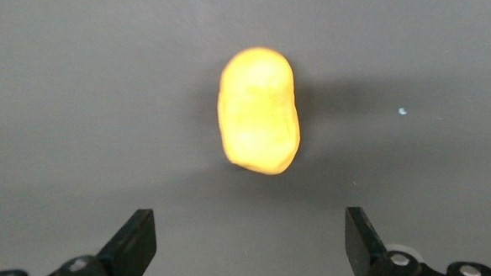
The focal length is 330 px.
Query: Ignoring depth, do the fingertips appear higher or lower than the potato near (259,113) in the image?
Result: In the image, the fingertips appear lower than the potato near (259,113).
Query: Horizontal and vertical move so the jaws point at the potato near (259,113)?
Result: Just 0.2 centimetres to the right and 5.2 centimetres up.
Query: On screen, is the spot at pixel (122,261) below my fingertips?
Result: Yes.
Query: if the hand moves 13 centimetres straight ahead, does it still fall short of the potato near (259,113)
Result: no
